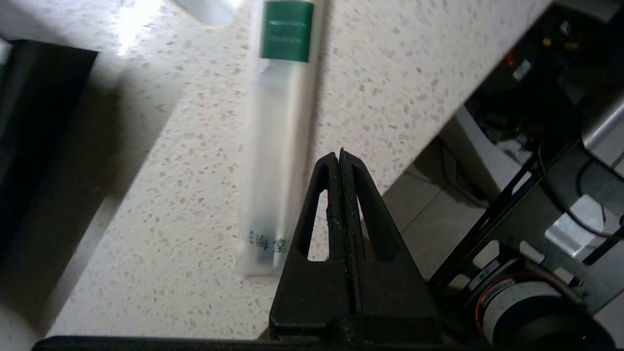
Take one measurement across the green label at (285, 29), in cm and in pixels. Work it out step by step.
Physical size ≈ 2.5 cm
Opposite edges: (263, 27), (310, 32)
Apparent size = √((310 − 263)² + (32 − 27)²) = 47 px
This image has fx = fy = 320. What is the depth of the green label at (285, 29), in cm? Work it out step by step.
Distance from the camera = focal length × physical size / apparent size = 320 × 2.5 / 47 = 17.0 cm
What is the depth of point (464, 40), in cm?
16.1
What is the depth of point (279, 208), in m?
0.183
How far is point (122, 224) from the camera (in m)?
0.211
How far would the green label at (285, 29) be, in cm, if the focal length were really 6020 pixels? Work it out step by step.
Distance from the camera = focal length × physical size / apparent size = 6020 × 2.5 / 47 = 320.2 cm
